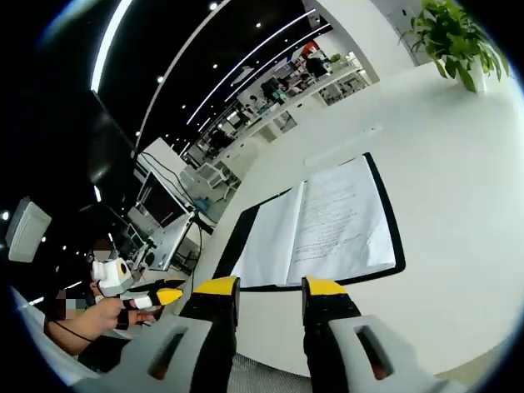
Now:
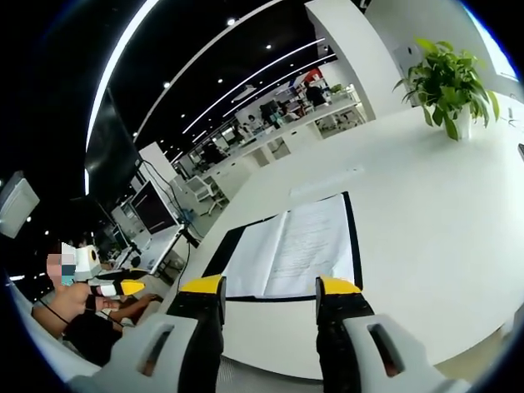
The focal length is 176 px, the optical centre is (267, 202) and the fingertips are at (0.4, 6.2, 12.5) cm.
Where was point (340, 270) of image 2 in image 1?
[376, 244]
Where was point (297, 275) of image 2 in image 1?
[325, 255]
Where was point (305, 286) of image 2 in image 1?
[335, 267]
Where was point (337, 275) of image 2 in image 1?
[374, 250]
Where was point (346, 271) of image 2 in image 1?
[384, 244]
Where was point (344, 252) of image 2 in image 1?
[378, 222]
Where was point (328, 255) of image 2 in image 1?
[359, 226]
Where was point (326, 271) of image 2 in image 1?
[361, 246]
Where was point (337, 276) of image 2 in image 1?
[372, 253]
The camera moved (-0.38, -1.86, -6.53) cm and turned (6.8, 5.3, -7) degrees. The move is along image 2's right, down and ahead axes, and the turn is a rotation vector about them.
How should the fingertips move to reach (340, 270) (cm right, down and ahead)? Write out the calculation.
Same point in image 1: (376, 244)
Lens distortion: too large to triangulate
Depth ≈ 28.2 cm
Right of the camera ≈ 13.1 cm
Down from the camera ≈ 12.2 cm
Offset = (right, down, depth) − fingertips = (13.1, 12.2, 28.2) − (0.4, 6.2, 12.5) = (12.7, 6.0, 15.7) cm
Between the fingers? no
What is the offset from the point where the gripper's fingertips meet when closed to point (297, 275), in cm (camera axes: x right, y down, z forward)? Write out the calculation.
Same point in image 1: (325, 255)
Lens distortion: small
Corrected for the turn = (325, 255) rotated by (-6.8, -5.3, 7) degrees = (301, 283)
Parallax in y = 283 − 275 = 8 px, too small to triangulate
Depth ≈ 33.4 cm
Right of the camera ≈ 6.2 cm
Down from the camera ≈ 14.7 cm
Offset = (right, down, depth) − fingertips = (6.2, 14.7, 33.4) − (0.4, 6.2, 12.5) = (5.8, 8.5, 20.9) cm
Between the fingers? no
